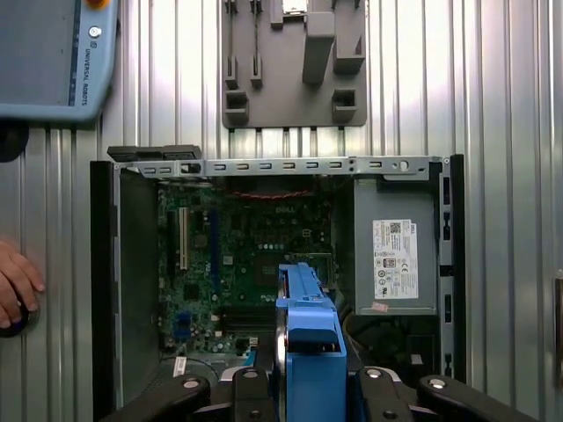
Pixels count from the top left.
What depth does the camera see the blue-grey handheld pendant at 54,54 at? -> 0.486 metres.
what is distance of the labelled power supply at 396,255 to the camera -> 0.340 metres.
How much distance separates the camera from the grey fixture plate at 296,71? -> 0.499 metres.
From the camera, how far is the motherboard at 245,255? -> 0.485 metres.
How much distance separates the camera from the spot at 151,19? -> 0.513 metres.
The motherboard at 245,255 from the grey fixture plate at 296,71, distance? -> 0.272 metres.
